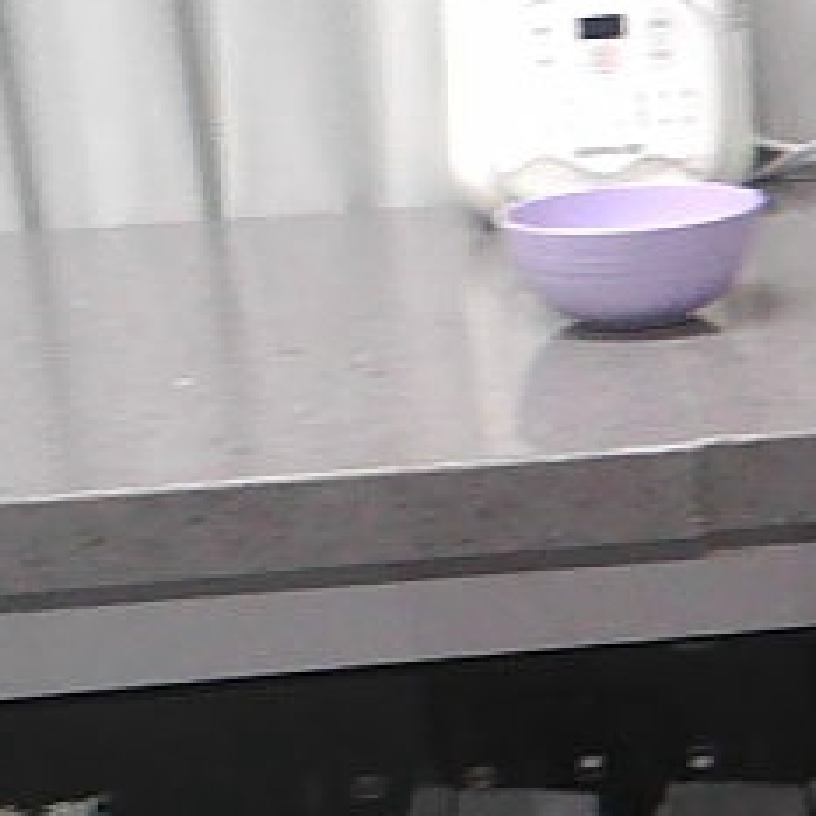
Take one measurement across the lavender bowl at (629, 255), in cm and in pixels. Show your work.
Physical size ≈ 11.4 cm
Endpoints: (513, 255), (744, 255)
Size in pixels = 744 - 513 = 231 px
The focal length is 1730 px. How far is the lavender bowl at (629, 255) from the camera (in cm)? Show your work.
Depth = focal length × physical size / size in pixels = 1730 × 11.4 / 231 = 85.4 cm
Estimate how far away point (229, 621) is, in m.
0.710
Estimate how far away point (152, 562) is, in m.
0.692
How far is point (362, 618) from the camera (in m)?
0.712
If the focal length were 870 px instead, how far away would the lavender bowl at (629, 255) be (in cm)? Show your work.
Depth = focal length × physical size / size in pixels = 870 × 11.4 / 231 = 42.9 cm
